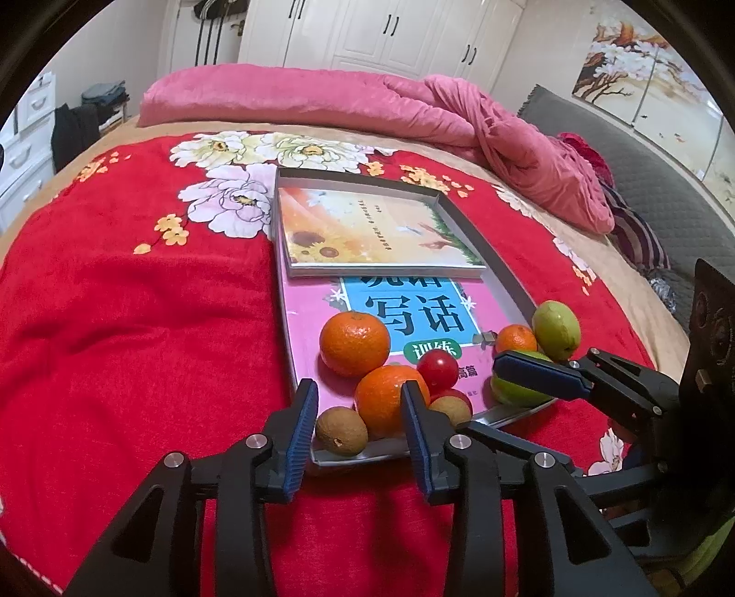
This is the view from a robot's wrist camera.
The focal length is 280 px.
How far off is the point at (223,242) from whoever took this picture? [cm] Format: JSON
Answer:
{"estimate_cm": 20.9}
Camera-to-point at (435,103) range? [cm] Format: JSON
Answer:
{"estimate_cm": 78.9}
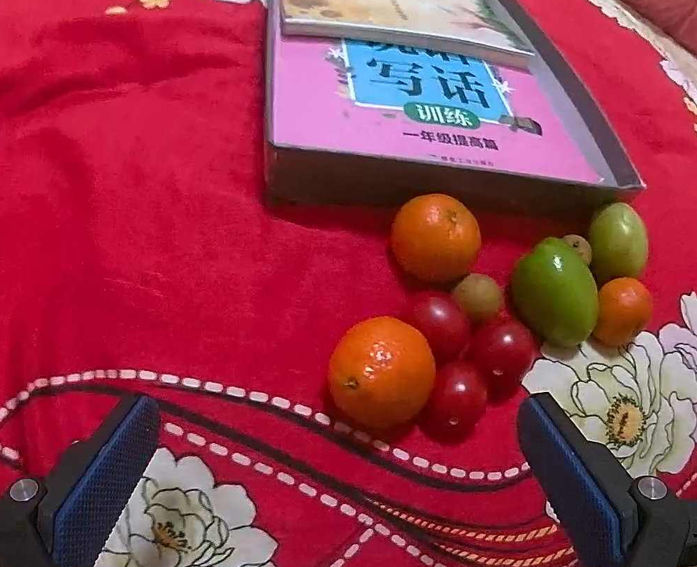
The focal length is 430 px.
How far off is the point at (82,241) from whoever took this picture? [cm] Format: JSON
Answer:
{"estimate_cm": 16.6}
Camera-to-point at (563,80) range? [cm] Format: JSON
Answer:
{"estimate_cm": 28.0}
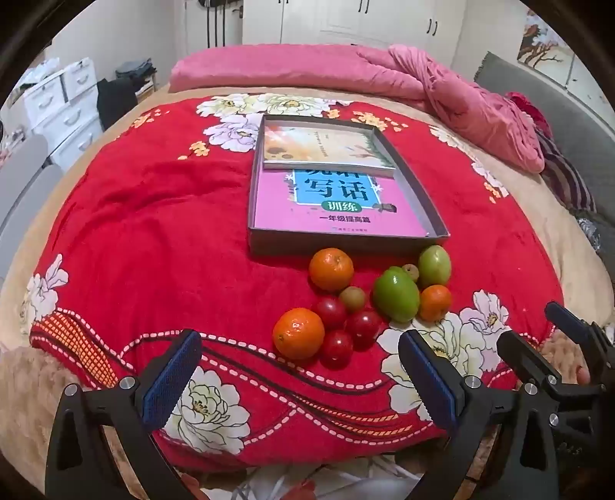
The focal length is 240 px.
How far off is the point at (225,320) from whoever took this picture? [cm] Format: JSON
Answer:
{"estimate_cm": 19.2}
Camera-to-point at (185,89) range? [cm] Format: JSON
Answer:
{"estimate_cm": 56.9}
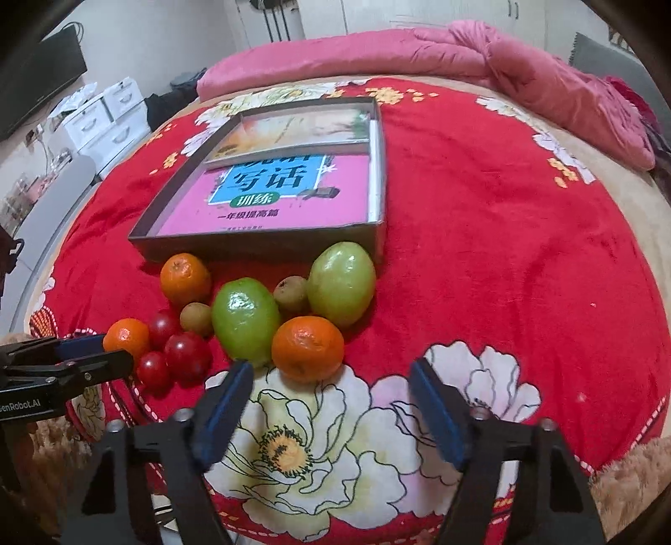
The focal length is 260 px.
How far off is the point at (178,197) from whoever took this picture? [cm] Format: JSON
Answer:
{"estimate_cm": 23.9}
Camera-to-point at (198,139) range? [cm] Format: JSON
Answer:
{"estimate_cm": 33.8}
